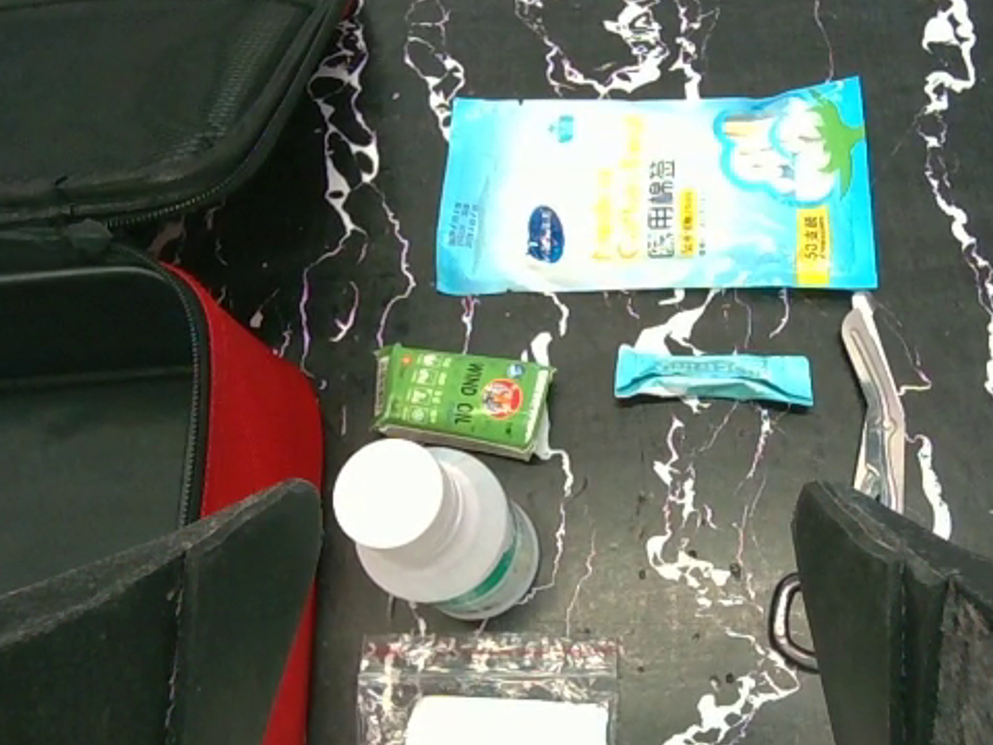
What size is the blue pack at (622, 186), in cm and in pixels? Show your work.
Real span ≈ 17.5 cm
Opposite edges: (444, 188), (868, 184)
Span in pixels = √((868 − 444)² + (188 − 184)²) = 424 px
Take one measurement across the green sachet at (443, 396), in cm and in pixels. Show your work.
Real span ≈ 6.5 cm
Opposite edges: (376, 385), (545, 414)
Span in pixels = √((545 − 376)² + (414 − 385)²) = 171 px
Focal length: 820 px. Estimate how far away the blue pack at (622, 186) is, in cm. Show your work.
Distance = focal length × real span ÷ span in pixels = 820 × 17.5 ÷ 424 = 33.8 cm
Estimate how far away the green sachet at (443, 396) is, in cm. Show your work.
Distance = focal length × real span ÷ span in pixels = 820 × 6.5 ÷ 171 = 31.2 cm
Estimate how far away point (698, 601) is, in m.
0.287
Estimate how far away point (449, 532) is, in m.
0.217
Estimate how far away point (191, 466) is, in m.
0.228
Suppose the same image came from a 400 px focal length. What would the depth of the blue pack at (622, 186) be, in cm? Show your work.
Distance = focal length × real span ÷ span in pixels = 400 × 17.5 ÷ 424 = 16.5 cm
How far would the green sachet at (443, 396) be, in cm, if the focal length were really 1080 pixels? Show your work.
Distance = focal length × real span ÷ span in pixels = 1080 × 6.5 ÷ 171 = 41.1 cm
